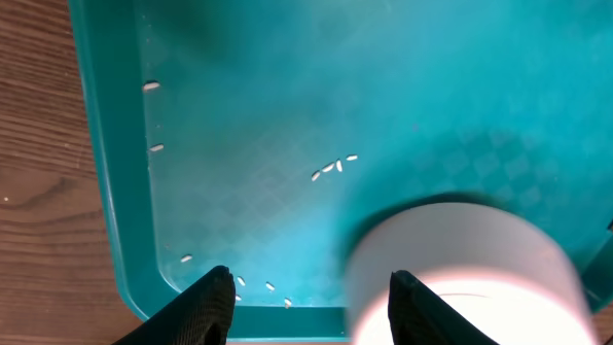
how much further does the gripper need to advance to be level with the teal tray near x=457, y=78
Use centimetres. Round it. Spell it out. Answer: eight centimetres
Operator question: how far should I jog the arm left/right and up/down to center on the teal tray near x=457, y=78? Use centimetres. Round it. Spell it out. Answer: six centimetres to the right and four centimetres up
